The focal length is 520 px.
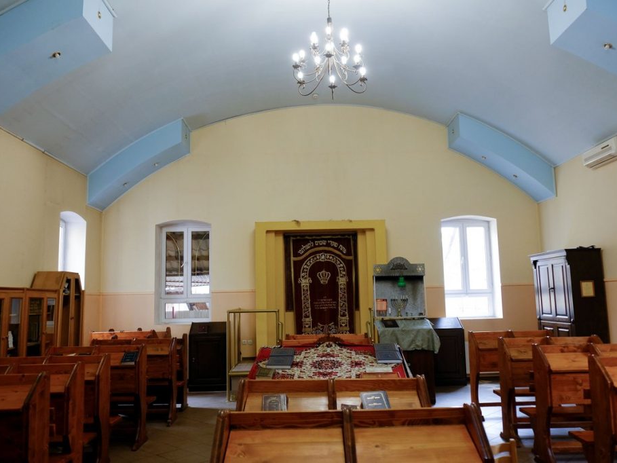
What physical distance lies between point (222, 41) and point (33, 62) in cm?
221

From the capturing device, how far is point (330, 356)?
4879 millimetres

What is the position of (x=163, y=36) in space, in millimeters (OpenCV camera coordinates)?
(-1585, -2122, 5675)

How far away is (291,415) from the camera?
2.20 meters

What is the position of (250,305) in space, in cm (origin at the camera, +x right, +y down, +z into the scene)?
(-94, 120, 842)

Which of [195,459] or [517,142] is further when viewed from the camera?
[517,142]

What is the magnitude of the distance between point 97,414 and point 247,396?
70.3 inches

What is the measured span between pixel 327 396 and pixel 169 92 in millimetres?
5223

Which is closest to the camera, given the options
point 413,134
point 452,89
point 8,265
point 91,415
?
point 91,415

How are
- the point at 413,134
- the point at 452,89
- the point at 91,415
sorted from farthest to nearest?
1. the point at 413,134
2. the point at 452,89
3. the point at 91,415

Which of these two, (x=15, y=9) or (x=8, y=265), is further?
(x=8, y=265)

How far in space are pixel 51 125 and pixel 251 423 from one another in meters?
5.39

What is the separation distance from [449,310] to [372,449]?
7060mm

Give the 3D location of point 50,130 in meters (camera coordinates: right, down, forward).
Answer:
(-3.14, -1.23, 6.33)

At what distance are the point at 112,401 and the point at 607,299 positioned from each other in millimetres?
6072

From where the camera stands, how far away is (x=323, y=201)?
28.4ft

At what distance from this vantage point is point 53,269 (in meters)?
6.99

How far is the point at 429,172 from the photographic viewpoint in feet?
28.7

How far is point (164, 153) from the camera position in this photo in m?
8.17

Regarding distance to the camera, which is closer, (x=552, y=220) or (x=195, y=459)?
(x=195, y=459)

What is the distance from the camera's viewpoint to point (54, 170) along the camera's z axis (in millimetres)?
6998

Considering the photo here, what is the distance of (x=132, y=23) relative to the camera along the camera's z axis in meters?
5.25

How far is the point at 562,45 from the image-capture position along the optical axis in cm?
502
